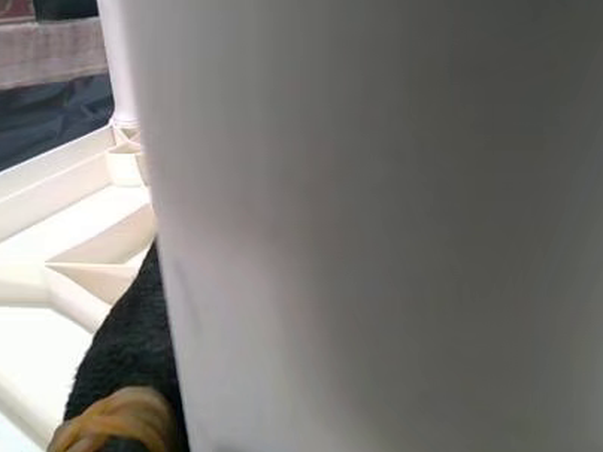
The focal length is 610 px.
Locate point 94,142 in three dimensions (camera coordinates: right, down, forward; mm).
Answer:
(-196, -79, 562)

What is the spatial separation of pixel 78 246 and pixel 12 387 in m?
0.118

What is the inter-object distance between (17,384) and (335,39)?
1.151 ft

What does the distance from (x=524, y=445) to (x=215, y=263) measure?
0.121 feet

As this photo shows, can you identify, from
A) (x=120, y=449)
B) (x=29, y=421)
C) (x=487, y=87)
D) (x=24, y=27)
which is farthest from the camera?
(x=24, y=27)

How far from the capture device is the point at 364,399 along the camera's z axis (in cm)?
6.2

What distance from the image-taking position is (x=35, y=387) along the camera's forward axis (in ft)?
1.114

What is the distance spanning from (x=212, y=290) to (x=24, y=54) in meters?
1.143

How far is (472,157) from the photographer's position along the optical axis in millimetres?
50

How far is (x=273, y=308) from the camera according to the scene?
0.060 metres

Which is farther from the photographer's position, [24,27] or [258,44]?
[24,27]

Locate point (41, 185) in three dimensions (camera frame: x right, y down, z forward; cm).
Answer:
(-22.2, -3.5, 50.8)

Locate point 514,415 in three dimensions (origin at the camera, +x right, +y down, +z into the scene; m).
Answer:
(0.021, 0.019, 0.063)

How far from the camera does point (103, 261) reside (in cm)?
43.3

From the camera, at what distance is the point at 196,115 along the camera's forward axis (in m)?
0.054

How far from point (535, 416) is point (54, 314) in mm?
382

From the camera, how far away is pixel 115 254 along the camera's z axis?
0.440m

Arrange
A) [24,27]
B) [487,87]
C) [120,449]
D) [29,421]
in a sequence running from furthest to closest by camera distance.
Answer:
[24,27] → [29,421] → [120,449] → [487,87]

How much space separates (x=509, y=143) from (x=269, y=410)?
0.037m

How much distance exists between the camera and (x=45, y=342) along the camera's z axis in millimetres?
371

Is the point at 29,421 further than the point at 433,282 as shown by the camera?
Yes

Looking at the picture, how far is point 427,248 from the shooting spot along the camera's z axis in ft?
0.178
